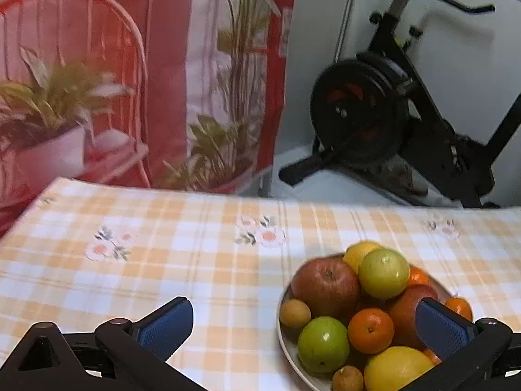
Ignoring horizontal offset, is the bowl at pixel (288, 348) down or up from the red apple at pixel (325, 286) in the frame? down
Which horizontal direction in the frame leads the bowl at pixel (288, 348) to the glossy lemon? right
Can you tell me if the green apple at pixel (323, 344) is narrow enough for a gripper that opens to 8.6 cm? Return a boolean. true
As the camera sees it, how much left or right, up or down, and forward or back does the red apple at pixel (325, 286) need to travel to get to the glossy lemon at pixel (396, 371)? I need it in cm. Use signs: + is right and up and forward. [5.2, -5.8, -6.0]
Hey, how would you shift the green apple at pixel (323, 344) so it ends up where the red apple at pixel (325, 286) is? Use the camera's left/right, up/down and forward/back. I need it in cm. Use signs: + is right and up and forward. [0.4, 4.2, 3.4]
